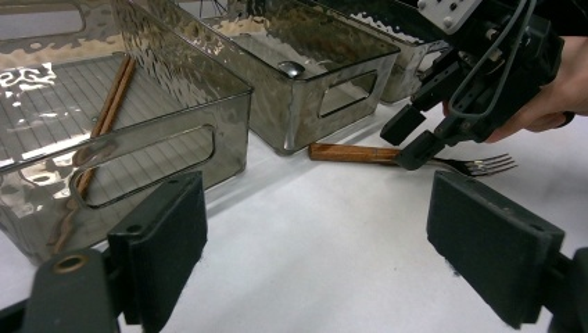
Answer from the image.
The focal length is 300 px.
Next: the spot at pixel column 293, row 99 or the spot at pixel column 94, row 108, which is closer to the camera?
spot at pixel column 293, row 99
Is the separation between the fork seen at column 354, row 153 and the camera under 600 mm?
Yes.
camera to the spot at pixel column 33, row 132 distance pls
(Unit: mm) No need to be exact. Number only.
248
